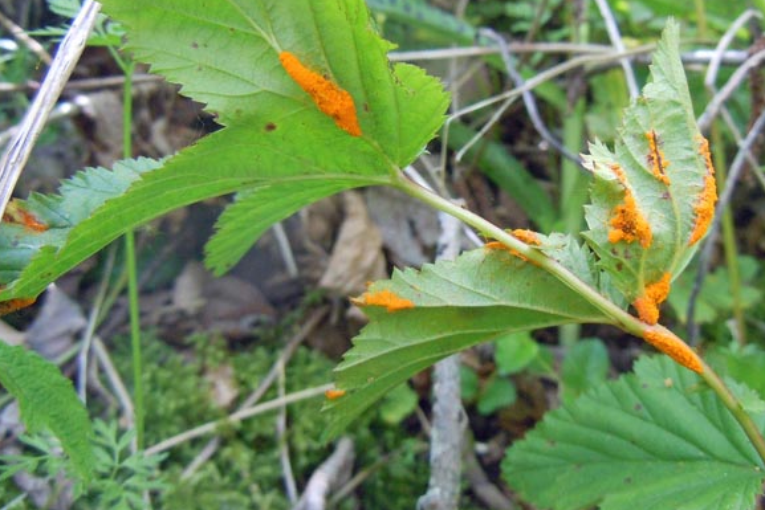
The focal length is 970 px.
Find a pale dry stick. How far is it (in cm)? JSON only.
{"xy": [728, 196], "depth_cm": 21.5}
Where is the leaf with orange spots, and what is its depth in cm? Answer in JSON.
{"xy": [651, 188], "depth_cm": 13.5}
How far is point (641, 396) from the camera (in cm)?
17.3
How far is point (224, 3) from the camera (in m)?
0.125
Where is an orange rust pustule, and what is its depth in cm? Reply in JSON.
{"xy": [704, 196], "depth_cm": 13.5}
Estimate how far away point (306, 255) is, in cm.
25.6
